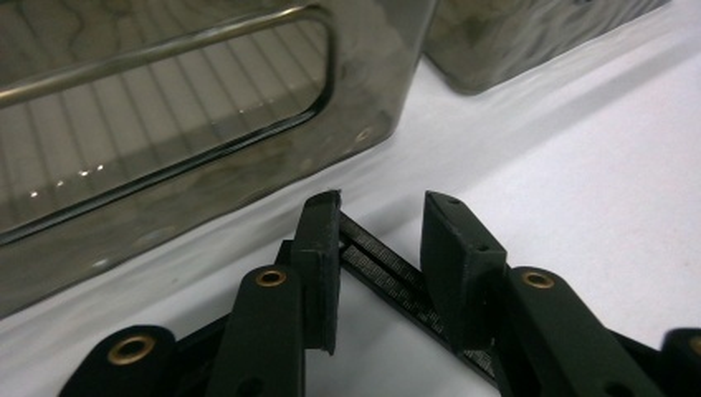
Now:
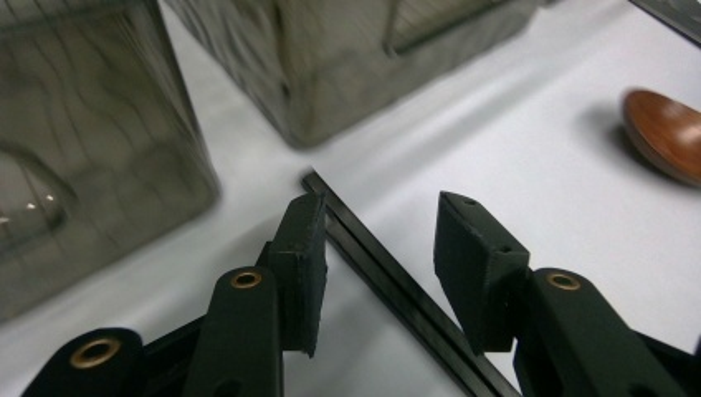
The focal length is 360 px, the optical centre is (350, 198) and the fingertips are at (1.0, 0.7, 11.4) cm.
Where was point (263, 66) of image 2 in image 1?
[455, 4]
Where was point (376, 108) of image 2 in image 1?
[534, 63]
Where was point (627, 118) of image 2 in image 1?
out of view
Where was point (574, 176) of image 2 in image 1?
out of view
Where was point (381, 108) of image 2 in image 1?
[537, 65]
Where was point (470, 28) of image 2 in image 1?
out of view
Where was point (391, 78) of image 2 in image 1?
[563, 28]
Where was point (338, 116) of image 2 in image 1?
[507, 62]
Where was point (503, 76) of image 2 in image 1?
[654, 41]
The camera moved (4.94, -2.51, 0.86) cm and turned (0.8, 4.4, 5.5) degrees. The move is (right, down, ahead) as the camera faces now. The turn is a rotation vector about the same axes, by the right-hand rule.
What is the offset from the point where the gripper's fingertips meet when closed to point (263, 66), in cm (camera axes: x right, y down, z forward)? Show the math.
In image 1: (455, 4)
Lens distortion: small
Corrected for the turn = (455, 4) rotated by (-0.8, -4.4, -5.5) degrees = (407, 6)
Disparity in x = 407 − 263 = 144 px
Pixels from centre = 407 − 350 = 57 px
Depth = (focal length × move right − pixels from centre × move ahead) / disparity = (360 × 4.94 − 57 × 0.86) / 144 = (1778.4 − 49.02) / 144 = 1729.38 / 144 = 12.0 cm
Right of the camera = (x − centre x) × depth / focal length = (263 − 350) × 12.0 / 360 = -2.9 cm
Down from the camera = (y − centre y) × depth / focal length = (66 − 198) × 12.0 / 360 = -4.4 cm
From the fingertips = (right, down, depth) − fingertips = (-2.9, -4.4, 12.0) − (1.0, 0.7, 11.4) = (-3.9, -5.1, 0.6) cm
Is that point where the fingertips would close? no
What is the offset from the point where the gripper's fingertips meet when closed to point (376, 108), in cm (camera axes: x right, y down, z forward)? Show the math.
In image 1: (534, 63)
Lens distortion: small
Corrected for the turn = (534, 63) rotated by (-0.8, -4.4, -5.5) degrees = (487, 58)
Disparity in x = 487 − 376 = 111 px
Pixels from centre = 487 − 350 = 137 px
Depth = (focal length × move right − pixels from centre × move ahead) / disparity = (360 × 4.94 − 137 × 0.86) / 111 = (1778.4 − 117.82) / 111 = 1660.58 / 111 = 15.0 cm
Right of the camera = (x − centre x) × depth / focal length = (376 − 350) × 15.0 / 360 = 1.1 cm
Down from the camera = (y − centre y) × depth / focal length = (108 − 198) × 15.0 / 360 = -3.8 cm
From the fingertips = (right, down, depth) − fingertips = (1.1, -3.8, 15.0) − (1.0, 0.7, 11.4) = (0.1, -4.5, 3.6) cm
Is that point where the fingertips would close? no
